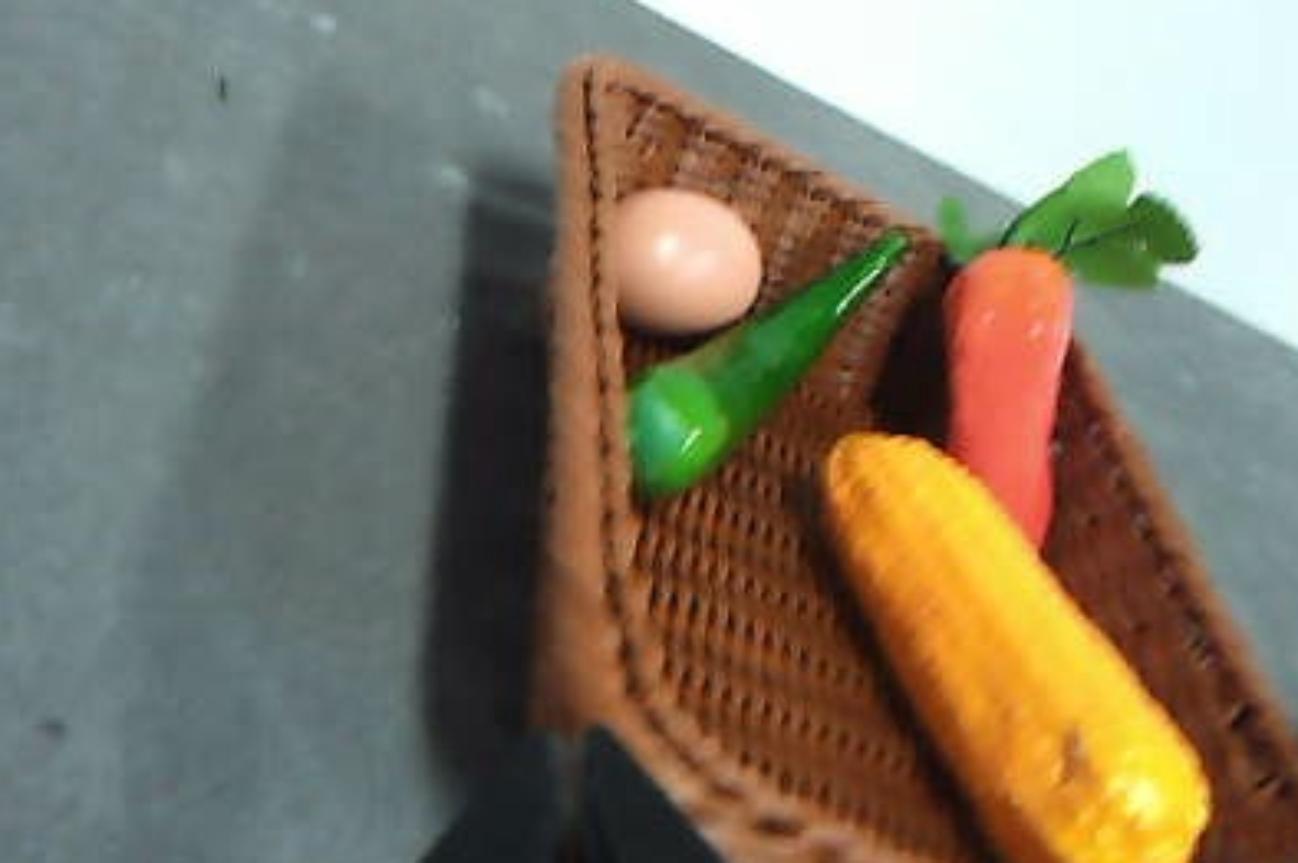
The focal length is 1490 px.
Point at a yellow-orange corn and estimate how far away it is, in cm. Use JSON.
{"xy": [1085, 785], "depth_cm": 32.1}
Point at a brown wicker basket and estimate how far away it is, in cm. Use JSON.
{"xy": [703, 637], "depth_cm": 35.8}
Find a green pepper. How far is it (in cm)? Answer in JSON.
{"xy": [703, 400], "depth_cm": 36.5}
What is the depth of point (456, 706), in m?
0.312
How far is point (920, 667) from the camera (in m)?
0.358
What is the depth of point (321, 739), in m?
0.288
